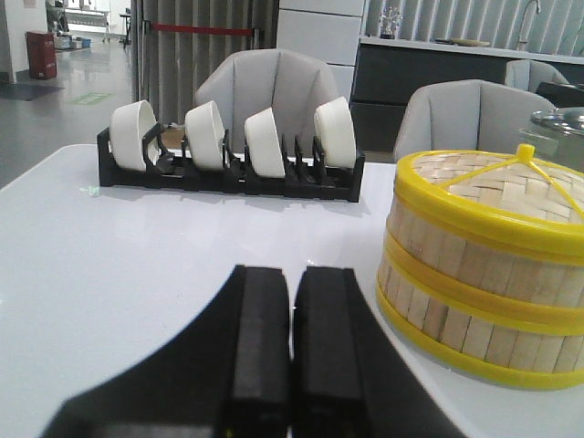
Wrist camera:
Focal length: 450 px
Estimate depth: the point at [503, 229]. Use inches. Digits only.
13.0
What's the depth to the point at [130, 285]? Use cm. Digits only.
44.9
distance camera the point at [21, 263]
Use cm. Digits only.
46.9
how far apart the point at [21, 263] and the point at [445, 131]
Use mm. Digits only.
937
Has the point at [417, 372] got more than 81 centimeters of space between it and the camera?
No.
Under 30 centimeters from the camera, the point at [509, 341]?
No.
